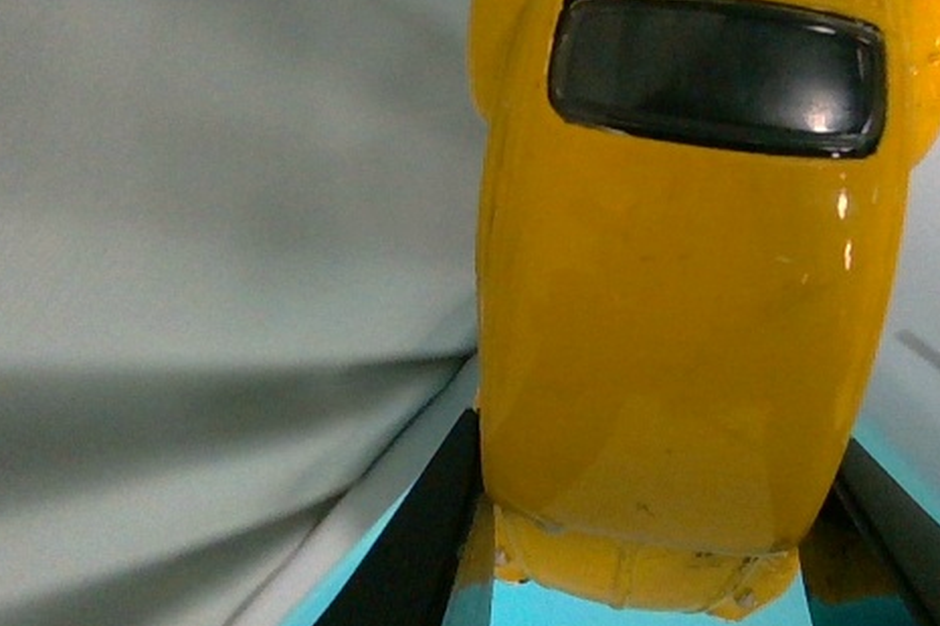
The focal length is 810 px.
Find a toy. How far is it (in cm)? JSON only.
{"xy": [720, 13], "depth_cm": 6.6}
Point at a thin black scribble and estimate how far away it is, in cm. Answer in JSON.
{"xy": [922, 348], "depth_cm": 32.5}
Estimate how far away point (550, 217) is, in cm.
6.8
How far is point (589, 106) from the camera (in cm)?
6.7
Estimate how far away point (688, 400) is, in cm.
7.1
